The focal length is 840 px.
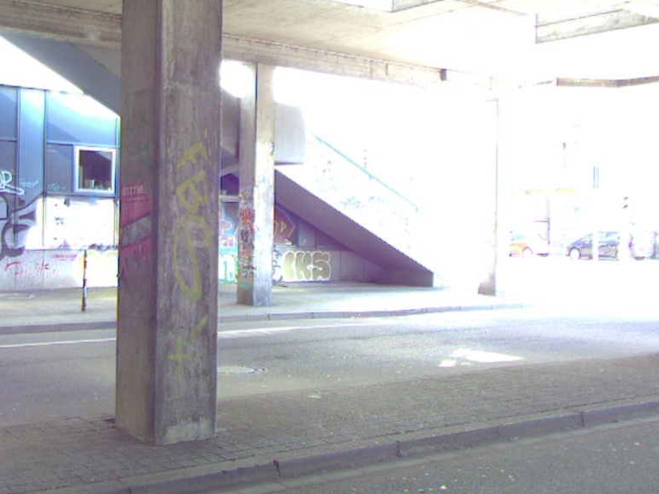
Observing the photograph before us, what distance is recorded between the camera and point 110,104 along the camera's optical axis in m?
5.31

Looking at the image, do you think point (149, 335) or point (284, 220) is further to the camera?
point (284, 220)

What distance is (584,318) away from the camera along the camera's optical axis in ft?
49.3

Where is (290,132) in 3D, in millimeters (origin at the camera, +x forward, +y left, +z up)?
(17336, 841, 2251)

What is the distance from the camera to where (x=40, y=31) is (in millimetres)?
13261

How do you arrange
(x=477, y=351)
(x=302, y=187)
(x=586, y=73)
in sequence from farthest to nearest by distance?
(x=586, y=73) → (x=302, y=187) → (x=477, y=351)

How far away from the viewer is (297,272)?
21.7 metres

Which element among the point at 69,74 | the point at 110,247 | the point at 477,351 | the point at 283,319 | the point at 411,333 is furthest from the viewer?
the point at 69,74

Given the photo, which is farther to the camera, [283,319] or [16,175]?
[16,175]

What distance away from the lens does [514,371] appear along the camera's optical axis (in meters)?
8.38

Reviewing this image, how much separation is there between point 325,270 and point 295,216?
173cm

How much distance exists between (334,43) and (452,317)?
5.84m

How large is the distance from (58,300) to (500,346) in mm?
7520

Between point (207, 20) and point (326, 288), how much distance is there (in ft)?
44.7

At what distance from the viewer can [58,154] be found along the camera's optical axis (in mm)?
17012

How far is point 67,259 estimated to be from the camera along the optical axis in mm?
17192

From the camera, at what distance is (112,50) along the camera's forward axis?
531 cm

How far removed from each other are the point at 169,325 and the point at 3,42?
42.6 feet

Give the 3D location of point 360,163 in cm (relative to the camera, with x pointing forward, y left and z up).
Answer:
(2287, -73, 212)

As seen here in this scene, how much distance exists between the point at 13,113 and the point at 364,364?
10.5m

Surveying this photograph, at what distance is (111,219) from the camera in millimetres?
5354

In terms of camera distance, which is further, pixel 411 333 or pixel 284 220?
pixel 284 220

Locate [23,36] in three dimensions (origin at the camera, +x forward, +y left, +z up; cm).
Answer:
(1422, 540, 361)
